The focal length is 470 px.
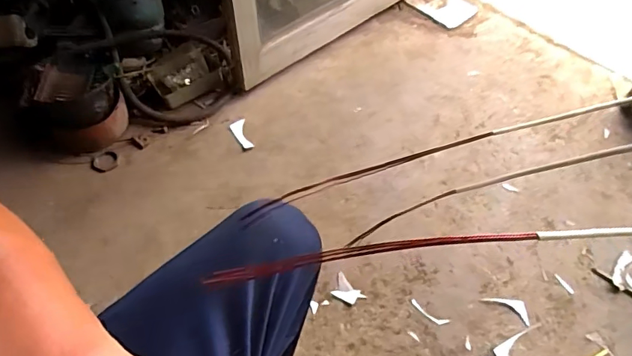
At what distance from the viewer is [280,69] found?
4.025 ft

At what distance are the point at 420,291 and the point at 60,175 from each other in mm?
861

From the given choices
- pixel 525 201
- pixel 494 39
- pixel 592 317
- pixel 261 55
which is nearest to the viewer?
pixel 592 317

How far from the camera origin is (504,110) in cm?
117.1

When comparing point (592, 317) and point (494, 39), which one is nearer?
point (592, 317)

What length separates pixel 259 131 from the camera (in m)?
1.147

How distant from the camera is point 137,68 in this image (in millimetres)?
1237

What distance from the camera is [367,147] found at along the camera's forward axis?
1120 mm

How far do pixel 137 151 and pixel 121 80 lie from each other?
0.618 feet

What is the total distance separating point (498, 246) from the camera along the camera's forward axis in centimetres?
97.6

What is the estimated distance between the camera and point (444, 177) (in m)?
1.074

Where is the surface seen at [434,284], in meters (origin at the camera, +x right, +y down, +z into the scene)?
(0.234, 0.209, 0.924)

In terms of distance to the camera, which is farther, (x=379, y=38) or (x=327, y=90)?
(x=379, y=38)

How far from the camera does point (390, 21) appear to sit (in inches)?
54.71

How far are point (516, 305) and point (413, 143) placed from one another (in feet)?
1.415

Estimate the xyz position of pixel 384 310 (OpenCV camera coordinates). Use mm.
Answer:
(131, 252, 892)

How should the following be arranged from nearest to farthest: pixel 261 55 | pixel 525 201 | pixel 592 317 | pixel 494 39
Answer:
pixel 592 317, pixel 525 201, pixel 261 55, pixel 494 39

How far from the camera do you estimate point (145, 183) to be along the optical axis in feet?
3.541

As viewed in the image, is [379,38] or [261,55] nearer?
[261,55]

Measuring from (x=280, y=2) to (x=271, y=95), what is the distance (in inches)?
9.80

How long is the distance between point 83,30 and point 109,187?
43.8 cm

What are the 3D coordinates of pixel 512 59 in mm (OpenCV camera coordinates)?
(527, -319, 1261)

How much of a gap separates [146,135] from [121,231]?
238 millimetres
